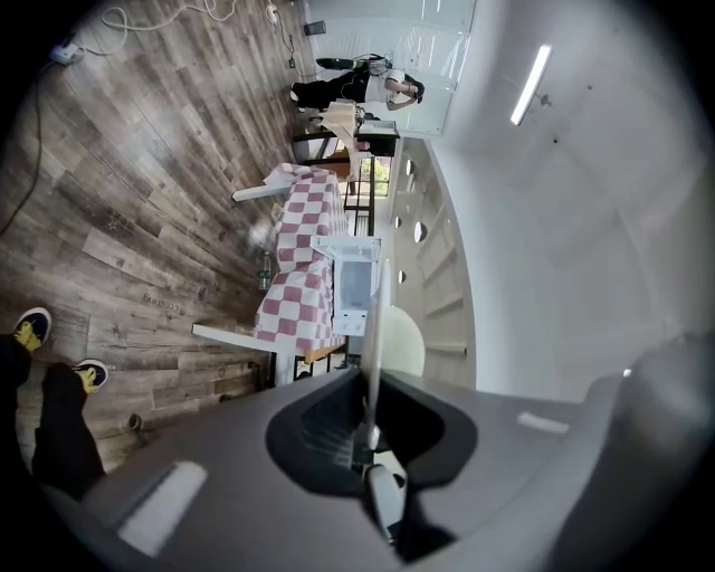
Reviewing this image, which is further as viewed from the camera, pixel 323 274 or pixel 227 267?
pixel 227 267

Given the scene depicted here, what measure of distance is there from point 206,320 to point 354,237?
1.047m

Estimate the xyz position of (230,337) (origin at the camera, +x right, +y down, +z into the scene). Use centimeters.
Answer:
(-63.1, 25.6, 68.4)

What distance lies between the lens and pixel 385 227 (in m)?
6.269

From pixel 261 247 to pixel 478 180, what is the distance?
344.7 centimetres

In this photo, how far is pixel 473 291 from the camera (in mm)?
1756

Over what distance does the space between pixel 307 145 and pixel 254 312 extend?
2386mm

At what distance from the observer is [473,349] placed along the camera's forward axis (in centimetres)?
162.5

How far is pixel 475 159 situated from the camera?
2502 mm

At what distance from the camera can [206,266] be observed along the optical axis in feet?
2.689

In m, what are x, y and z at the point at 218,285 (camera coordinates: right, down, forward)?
(-0.946, -0.001, 0.930)

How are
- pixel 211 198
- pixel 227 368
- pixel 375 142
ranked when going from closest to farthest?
pixel 211 198
pixel 227 368
pixel 375 142

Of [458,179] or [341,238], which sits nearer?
[341,238]

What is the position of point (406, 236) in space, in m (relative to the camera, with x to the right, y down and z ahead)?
(1.796, -1.943, 6.360)

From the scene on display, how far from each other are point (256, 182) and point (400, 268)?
570.1cm

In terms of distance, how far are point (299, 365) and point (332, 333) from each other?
1.038 meters

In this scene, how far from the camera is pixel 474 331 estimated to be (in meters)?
1.650

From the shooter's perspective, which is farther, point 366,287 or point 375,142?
point 375,142

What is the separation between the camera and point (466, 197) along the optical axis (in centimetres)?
218.9

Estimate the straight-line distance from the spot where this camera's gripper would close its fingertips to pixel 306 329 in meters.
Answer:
0.608

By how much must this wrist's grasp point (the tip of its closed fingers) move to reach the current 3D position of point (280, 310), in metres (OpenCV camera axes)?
(-0.349, 0.052, 0.571)

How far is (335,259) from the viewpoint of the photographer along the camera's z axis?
921 mm

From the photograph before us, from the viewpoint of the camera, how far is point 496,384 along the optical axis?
4.686ft

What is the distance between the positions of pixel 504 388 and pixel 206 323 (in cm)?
283.5

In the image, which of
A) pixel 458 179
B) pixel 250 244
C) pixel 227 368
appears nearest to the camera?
pixel 227 368

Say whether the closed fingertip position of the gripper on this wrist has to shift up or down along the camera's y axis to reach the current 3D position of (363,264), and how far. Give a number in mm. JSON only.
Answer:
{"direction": "up", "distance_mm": 174}

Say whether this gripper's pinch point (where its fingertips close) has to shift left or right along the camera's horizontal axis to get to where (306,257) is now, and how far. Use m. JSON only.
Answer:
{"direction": "left", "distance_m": 0.253}
